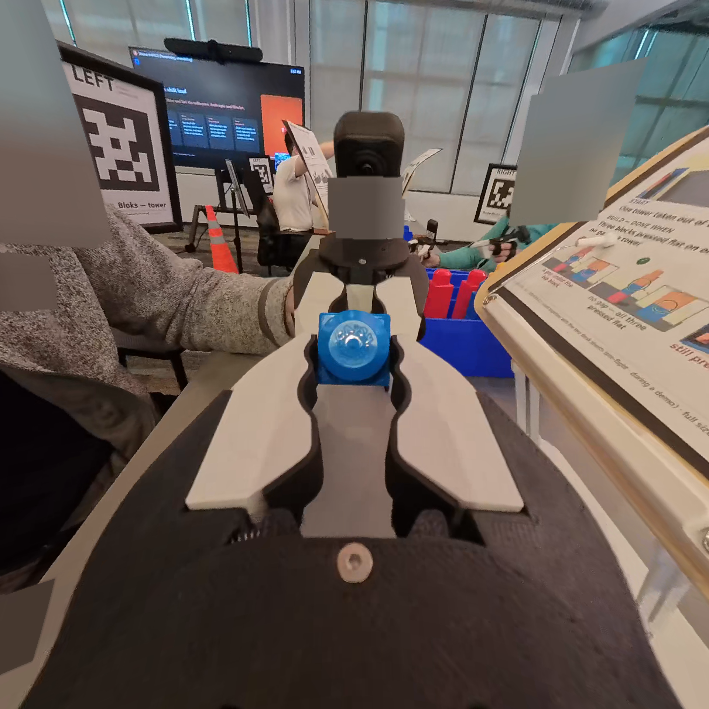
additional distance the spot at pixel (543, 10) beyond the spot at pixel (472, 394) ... 3269 mm
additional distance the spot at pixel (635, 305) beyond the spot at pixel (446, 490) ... 111 mm
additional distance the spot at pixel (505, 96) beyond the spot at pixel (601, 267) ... 3977 mm
